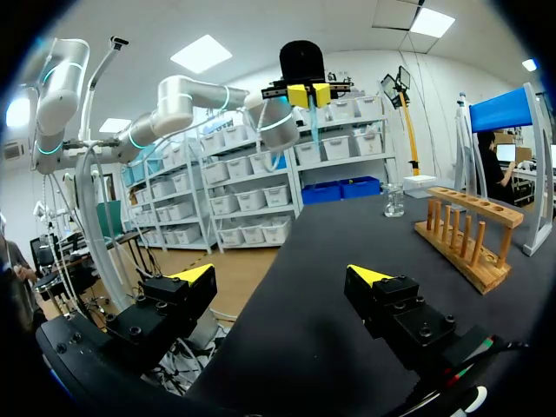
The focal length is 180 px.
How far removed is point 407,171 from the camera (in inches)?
80.88

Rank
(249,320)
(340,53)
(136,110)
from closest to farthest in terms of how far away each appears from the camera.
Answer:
(249,320)
(340,53)
(136,110)

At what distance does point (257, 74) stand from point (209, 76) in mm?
753

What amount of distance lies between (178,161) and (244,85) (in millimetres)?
1538

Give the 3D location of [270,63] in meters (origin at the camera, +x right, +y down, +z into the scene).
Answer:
(-0.168, -2.116, 2.204)

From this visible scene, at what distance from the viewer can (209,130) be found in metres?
2.677

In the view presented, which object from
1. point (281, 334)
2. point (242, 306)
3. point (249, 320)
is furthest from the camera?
point (242, 306)

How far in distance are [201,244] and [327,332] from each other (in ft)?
8.953

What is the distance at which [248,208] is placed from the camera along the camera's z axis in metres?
2.190

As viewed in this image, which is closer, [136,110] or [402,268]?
[402,268]

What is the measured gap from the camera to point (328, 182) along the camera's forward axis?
7.737 ft

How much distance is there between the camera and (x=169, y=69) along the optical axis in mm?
1674

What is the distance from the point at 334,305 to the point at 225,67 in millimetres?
2973

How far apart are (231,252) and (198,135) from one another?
1649 millimetres

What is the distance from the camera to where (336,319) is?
162 millimetres

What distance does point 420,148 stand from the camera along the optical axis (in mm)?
1924

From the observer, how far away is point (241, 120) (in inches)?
99.33

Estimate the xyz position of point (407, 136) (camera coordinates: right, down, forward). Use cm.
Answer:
(171.1, -90.2, 195.9)

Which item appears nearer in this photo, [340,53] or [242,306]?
[242,306]

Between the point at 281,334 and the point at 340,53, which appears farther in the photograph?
the point at 340,53

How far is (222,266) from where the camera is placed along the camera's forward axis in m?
2.008

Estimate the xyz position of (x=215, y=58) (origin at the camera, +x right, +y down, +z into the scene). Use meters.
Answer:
(-0.866, -1.874, 1.717)

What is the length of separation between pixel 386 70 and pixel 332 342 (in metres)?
3.043
